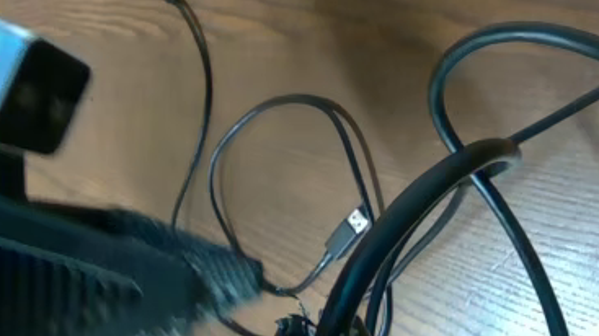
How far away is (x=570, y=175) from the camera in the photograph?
0.25m

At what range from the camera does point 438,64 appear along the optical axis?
285 millimetres

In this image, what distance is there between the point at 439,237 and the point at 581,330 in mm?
85

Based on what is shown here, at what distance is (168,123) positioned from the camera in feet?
1.64

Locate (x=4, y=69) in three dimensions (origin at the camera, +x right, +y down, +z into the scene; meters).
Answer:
(-0.101, -0.034, 0.183)

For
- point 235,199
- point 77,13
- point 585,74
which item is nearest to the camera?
point 585,74

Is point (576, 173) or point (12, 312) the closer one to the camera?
point (12, 312)

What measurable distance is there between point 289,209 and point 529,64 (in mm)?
196

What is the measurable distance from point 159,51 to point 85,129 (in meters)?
0.19

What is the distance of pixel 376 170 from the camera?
33.2cm

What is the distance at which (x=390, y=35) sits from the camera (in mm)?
317

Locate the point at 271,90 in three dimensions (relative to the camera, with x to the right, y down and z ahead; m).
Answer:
(-0.020, -0.058, 0.395)

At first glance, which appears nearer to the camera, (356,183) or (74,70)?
(74,70)

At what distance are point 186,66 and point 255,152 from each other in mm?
119

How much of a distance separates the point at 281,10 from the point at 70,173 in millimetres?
416

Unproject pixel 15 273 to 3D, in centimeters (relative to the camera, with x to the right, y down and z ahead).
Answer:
(-7.8, 2.9, 14.6)

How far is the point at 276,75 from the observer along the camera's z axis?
0.39 metres

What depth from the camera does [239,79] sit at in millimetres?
421

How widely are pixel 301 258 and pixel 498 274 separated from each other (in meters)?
0.15

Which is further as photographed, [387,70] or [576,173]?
[387,70]

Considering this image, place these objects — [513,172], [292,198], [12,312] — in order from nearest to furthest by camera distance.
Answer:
[12,312]
[513,172]
[292,198]

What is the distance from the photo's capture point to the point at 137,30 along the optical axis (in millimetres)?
529

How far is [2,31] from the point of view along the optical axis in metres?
0.19
